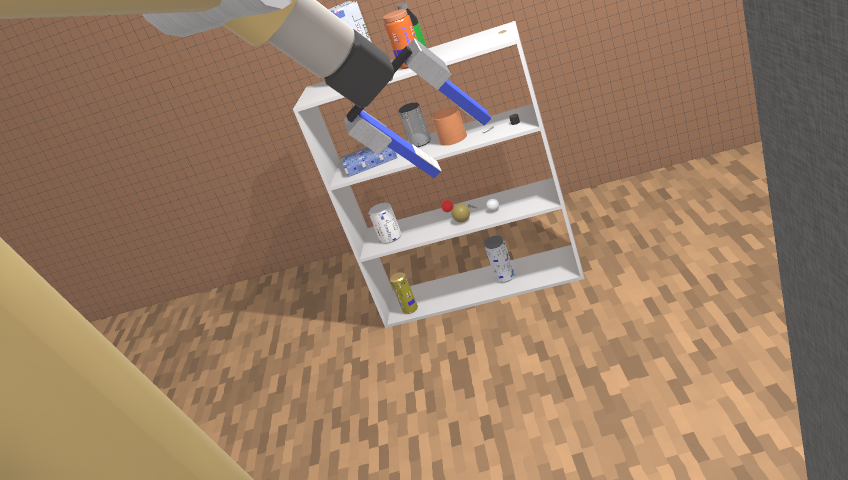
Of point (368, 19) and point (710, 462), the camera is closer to point (710, 462).
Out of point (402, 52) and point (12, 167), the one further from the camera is point (12, 167).
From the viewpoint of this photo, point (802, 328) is 0.6 m away.
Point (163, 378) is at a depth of 2.7 m.
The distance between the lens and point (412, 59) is 0.8 m.
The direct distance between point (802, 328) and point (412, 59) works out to 0.4 m.
